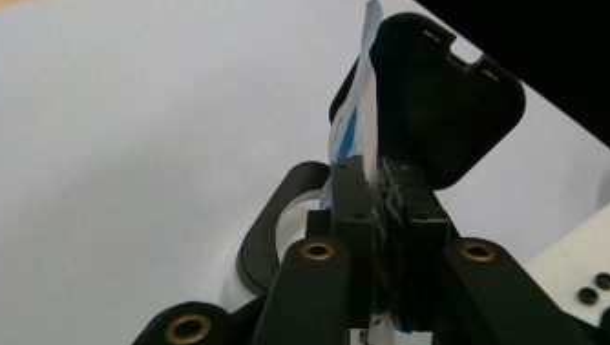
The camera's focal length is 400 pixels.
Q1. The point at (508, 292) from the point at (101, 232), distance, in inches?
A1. Straight line: 9.3 in.

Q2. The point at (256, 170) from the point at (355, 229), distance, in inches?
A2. Straight line: 8.4 in.

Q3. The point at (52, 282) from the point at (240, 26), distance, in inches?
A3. Straight line: 9.7 in.

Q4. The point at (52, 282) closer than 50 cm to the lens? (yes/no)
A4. Yes.

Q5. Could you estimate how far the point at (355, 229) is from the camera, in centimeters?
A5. It's roughly 8.1 cm from the lens.

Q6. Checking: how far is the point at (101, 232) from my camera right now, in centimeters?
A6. I'd say 23.9 cm.

